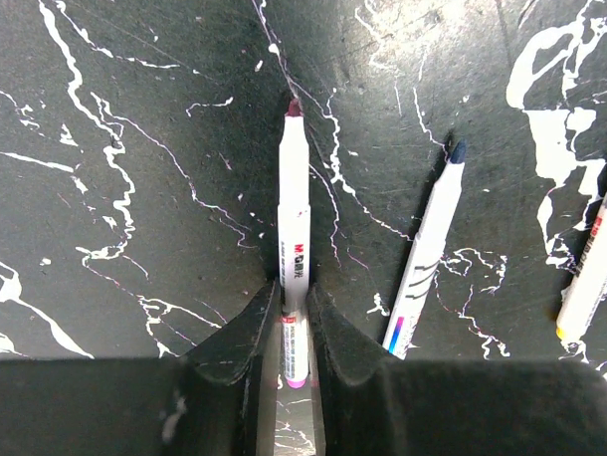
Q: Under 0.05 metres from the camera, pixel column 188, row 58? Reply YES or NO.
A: NO
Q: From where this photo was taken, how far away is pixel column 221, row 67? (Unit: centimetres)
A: Maybe 10 centimetres.
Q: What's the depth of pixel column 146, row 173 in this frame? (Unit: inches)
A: Approximately 4 inches.
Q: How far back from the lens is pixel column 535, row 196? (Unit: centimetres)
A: I'd say 13 centimetres.
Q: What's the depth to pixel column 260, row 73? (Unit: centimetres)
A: Depth: 10 centimetres.
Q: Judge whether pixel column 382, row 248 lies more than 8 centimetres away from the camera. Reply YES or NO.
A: YES
